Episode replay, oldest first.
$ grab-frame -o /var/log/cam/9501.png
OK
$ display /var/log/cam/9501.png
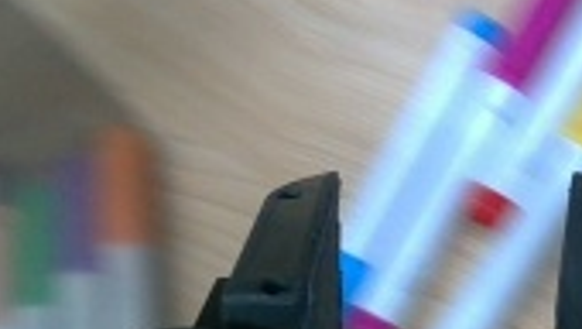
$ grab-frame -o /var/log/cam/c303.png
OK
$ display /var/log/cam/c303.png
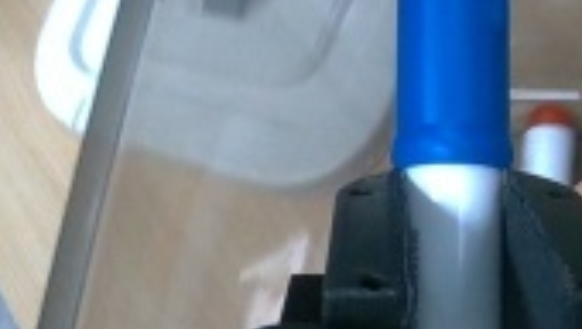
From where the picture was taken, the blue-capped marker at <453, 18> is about 10.2 cm away.
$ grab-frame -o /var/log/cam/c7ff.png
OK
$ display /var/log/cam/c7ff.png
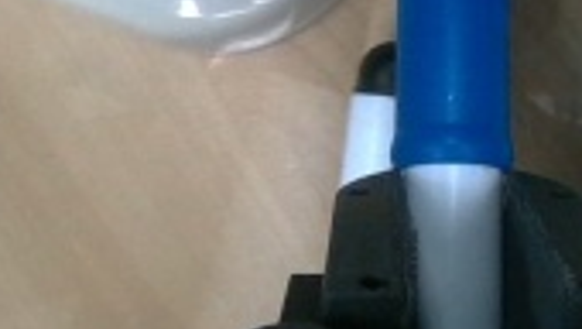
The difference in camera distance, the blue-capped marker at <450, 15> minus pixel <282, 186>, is -5.4 cm.
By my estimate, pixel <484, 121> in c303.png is 9.9 cm from the camera.
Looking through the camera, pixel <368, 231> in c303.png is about 8.8 cm away.
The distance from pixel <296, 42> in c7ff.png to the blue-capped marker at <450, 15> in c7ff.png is 5.7 cm.
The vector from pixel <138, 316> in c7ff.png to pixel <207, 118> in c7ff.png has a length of 4.6 cm.
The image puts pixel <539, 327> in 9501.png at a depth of 20.7 cm.
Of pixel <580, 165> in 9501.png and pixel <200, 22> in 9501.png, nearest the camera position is pixel <580, 165> in 9501.png.
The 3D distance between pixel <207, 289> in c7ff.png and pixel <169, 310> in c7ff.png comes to 1.0 cm.
